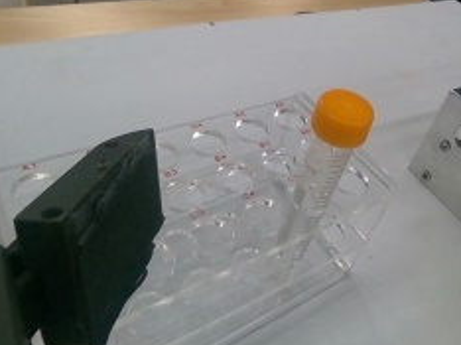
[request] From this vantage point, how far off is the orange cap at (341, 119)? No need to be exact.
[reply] 15 cm, roughly.
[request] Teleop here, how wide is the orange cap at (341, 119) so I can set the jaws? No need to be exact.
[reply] 2 cm, roughly.
